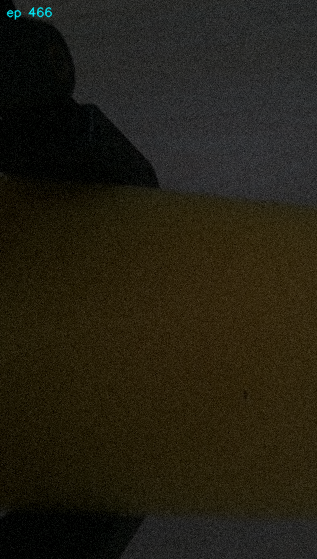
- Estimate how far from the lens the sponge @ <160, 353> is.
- 7.0 centimetres
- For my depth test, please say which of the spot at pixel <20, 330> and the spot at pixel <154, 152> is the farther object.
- the spot at pixel <154, 152>
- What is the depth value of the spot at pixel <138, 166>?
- 8.2 centimetres
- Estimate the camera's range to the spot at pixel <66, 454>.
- 7.0 centimetres
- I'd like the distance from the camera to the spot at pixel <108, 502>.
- 7.2 centimetres
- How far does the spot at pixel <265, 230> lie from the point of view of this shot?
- 7.2 centimetres
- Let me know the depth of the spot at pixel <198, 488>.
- 7.1 centimetres
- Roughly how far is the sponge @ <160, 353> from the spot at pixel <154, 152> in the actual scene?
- 6.9 centimetres
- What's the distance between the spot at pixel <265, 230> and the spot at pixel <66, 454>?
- 6.1 centimetres
